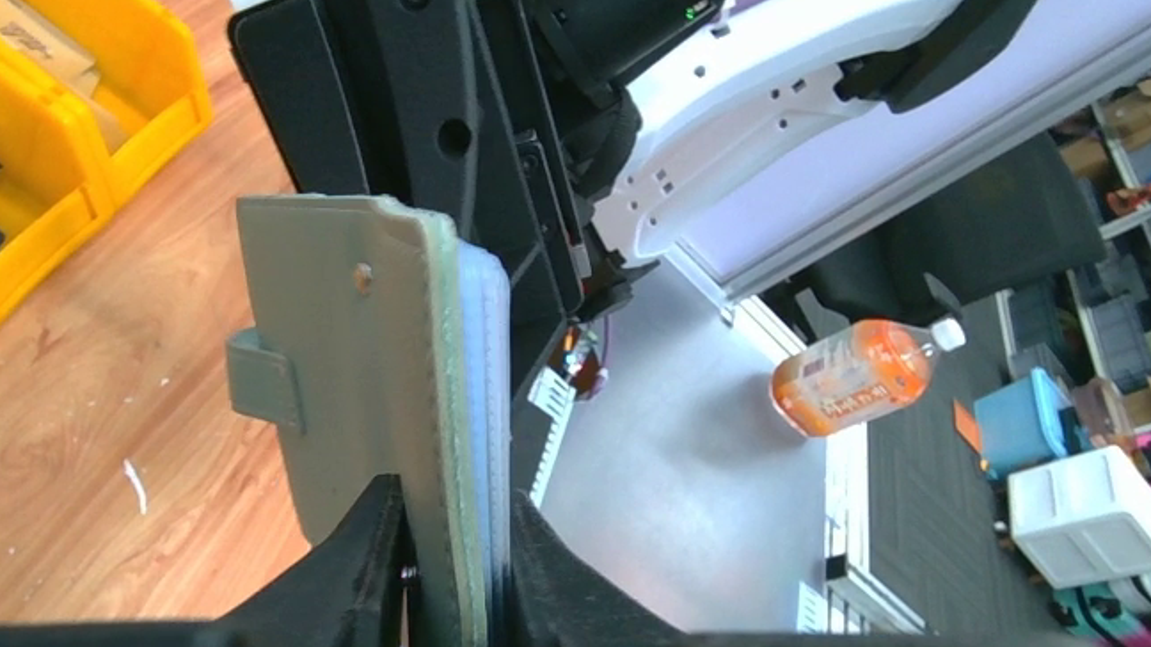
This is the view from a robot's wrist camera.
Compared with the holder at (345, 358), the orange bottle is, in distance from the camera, farther.
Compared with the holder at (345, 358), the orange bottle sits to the right in the photo.
